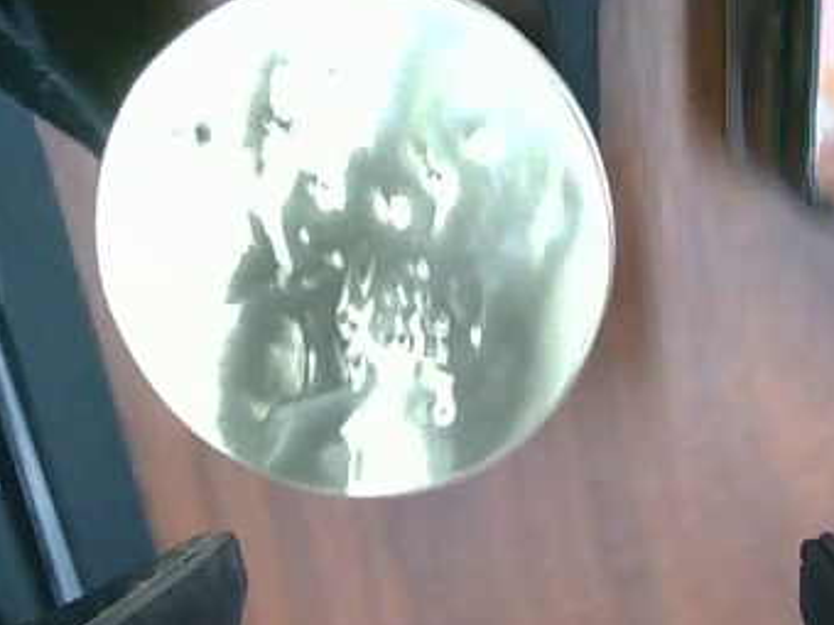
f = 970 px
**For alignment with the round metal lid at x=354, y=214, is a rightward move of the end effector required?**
Nope

